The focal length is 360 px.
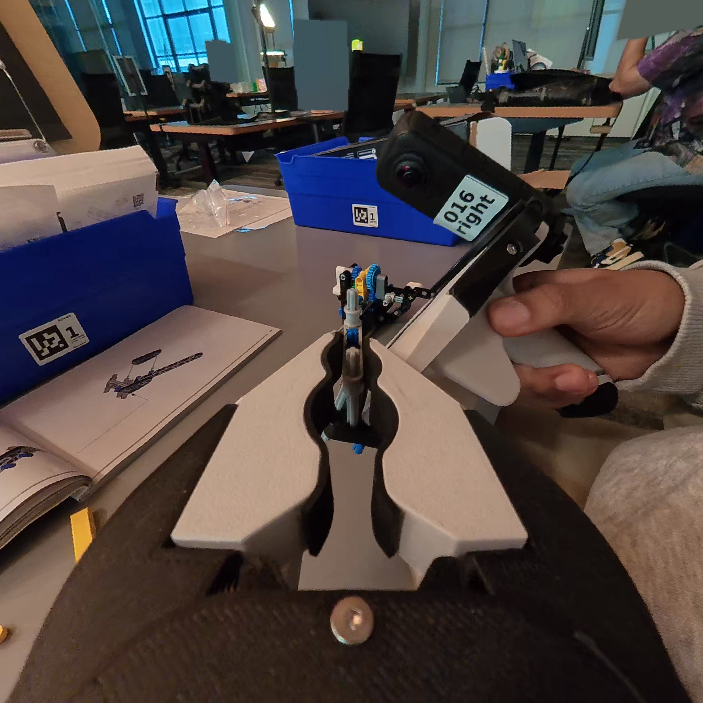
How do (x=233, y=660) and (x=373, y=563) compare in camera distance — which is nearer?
(x=233, y=660)

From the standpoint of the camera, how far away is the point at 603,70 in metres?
5.105

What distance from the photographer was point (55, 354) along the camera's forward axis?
0.989ft

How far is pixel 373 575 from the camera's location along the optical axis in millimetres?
166

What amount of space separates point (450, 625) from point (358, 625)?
13mm

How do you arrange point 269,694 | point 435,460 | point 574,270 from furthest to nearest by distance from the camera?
point 574,270 > point 435,460 > point 269,694

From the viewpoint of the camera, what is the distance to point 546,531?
63 millimetres

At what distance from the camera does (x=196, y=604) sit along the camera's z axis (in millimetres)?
50

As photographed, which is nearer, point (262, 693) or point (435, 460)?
point (262, 693)

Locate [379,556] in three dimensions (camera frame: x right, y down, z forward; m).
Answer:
(0.014, 0.102, 0.173)

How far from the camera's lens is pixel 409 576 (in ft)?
0.539

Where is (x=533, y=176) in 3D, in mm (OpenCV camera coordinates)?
(257, -242, 516)

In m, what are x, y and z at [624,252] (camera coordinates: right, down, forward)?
(1.268, -0.451, 1.679)

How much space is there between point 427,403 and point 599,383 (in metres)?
0.140

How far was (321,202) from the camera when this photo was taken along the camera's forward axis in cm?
56.3

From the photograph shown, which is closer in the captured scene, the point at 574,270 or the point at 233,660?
the point at 233,660

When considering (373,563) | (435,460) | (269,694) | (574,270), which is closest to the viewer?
(269,694)

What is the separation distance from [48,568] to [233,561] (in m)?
0.190

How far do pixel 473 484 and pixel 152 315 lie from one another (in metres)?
0.372

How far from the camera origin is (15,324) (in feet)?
0.889

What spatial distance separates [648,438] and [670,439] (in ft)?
0.036

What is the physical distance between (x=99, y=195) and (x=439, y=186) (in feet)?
0.844

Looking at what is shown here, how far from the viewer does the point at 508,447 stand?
82 mm
